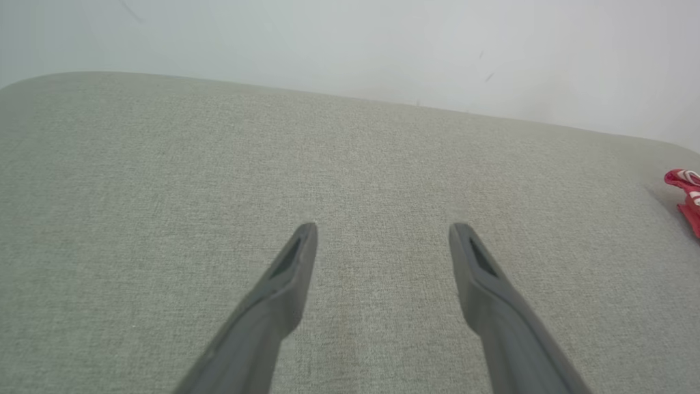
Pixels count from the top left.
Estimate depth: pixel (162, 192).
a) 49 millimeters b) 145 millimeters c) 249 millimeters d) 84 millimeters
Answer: c
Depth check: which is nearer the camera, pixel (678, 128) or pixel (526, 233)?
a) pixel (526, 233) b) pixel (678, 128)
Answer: a
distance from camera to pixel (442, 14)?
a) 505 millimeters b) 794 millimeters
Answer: a
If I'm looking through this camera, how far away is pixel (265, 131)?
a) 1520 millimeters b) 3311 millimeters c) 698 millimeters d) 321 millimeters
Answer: d
